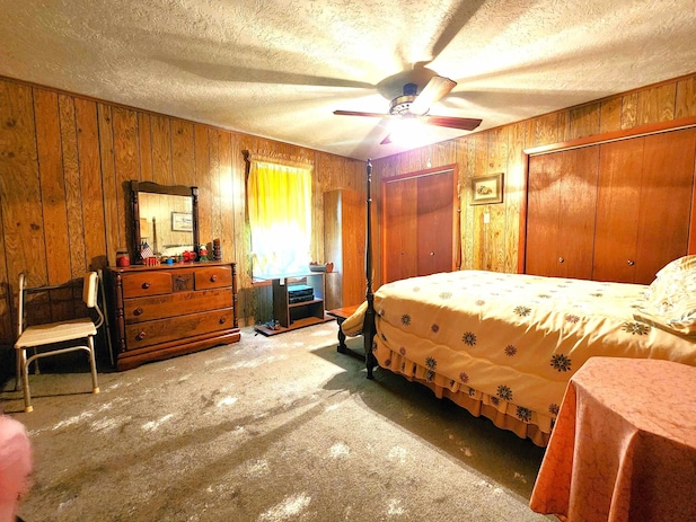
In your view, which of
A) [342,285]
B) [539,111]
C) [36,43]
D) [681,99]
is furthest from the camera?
[342,285]

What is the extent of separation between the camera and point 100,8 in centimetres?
170

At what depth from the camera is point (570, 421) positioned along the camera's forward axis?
3.31 feet

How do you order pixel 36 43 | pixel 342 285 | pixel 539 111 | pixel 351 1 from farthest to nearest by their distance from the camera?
pixel 342 285, pixel 539 111, pixel 36 43, pixel 351 1

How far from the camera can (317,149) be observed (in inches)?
173

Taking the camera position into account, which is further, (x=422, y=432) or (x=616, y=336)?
(x=422, y=432)

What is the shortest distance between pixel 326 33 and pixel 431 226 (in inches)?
117

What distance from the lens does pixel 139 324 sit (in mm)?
2702

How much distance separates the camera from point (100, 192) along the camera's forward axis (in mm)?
2910

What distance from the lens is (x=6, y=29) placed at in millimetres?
1866

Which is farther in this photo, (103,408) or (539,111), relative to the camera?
(539,111)

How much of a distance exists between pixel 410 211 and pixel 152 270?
342cm

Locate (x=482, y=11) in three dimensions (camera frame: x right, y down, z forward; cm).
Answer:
(78, -145, 176)

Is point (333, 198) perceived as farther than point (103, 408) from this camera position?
Yes

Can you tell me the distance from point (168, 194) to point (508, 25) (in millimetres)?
3282

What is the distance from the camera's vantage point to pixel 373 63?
7.39ft

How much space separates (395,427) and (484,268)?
2651 mm

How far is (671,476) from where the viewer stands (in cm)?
65

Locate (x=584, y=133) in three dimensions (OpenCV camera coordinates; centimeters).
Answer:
(236, -127, 303)

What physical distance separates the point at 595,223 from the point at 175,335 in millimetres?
4226

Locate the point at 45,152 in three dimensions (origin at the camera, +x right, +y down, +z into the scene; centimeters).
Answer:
(-261, -93, 264)

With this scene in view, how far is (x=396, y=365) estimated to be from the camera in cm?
230

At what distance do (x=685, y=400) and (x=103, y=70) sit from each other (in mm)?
3631
